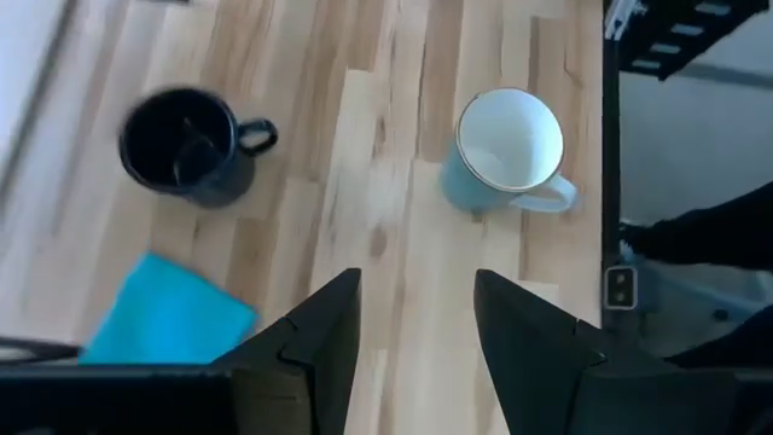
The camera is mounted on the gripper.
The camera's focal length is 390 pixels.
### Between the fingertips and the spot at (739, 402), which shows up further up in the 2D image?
The fingertips are further up in the 2D image.

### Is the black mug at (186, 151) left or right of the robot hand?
Left, as far as I can tell.

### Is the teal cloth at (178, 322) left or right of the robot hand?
Left, as far as I can tell.

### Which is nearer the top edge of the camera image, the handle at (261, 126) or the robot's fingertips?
The handle at (261, 126) is nearer the top of the camera image than the robot's fingertips.

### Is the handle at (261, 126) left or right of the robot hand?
Left, as far as I can tell.

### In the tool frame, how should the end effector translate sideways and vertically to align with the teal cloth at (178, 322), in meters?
The gripper should go 0.215 m left and 0.165 m down.

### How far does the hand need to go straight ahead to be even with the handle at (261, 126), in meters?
0.295 m along the approach axis.

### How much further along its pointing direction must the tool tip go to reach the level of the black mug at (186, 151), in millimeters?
Close to 320 mm.

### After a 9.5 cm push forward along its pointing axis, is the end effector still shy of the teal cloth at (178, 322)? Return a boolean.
True

